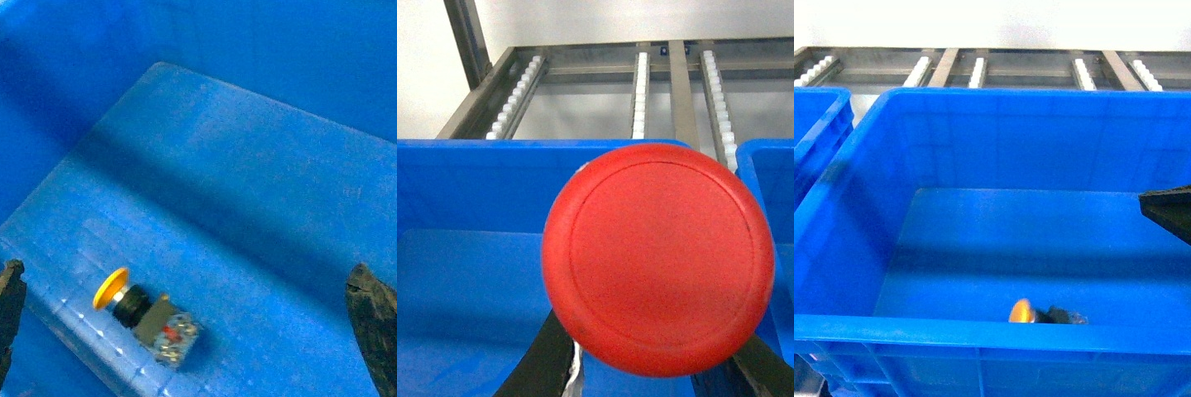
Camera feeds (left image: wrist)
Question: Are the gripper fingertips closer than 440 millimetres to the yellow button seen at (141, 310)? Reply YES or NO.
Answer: YES.

